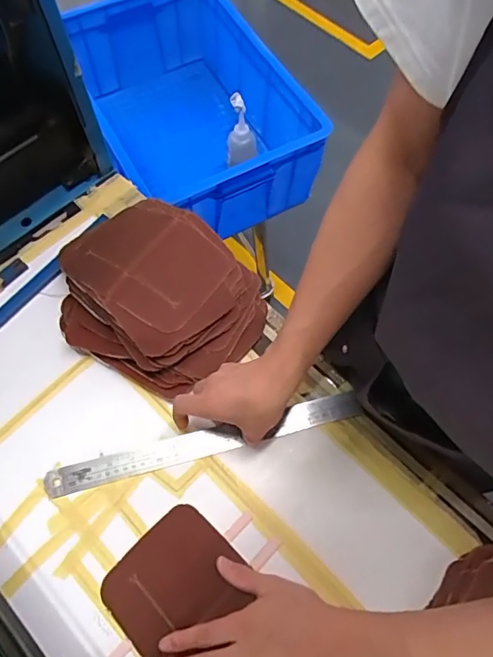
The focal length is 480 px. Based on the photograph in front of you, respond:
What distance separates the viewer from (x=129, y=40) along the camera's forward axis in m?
1.003

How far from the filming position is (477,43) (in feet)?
0.866

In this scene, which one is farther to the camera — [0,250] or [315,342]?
[0,250]

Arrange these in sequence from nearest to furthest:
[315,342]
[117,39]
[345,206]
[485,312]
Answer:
[485,312], [345,206], [315,342], [117,39]

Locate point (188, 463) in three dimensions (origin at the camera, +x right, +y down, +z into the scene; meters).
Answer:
(-0.066, 0.155, 0.555)

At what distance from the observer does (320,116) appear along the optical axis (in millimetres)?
826

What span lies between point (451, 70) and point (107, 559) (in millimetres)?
531

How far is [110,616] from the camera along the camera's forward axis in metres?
0.491

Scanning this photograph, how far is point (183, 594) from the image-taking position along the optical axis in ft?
1.635

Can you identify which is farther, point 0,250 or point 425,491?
point 0,250

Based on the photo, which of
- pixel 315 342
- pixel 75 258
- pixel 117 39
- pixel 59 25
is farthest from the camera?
pixel 117 39

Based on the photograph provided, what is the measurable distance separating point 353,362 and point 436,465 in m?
0.157

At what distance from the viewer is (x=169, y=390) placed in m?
0.565

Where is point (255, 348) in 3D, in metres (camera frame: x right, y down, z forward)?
(0.011, 0.025, 0.603)

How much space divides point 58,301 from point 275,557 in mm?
407

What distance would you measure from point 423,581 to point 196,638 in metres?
0.243

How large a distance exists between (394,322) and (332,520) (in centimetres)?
29.4

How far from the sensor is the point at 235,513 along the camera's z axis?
531mm

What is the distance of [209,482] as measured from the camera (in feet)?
1.788

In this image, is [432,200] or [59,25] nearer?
[432,200]

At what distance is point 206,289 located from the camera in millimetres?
576

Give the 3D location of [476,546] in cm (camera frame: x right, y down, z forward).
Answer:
(24.5, 23.2, 51.4)

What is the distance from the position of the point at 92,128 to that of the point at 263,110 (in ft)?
1.597
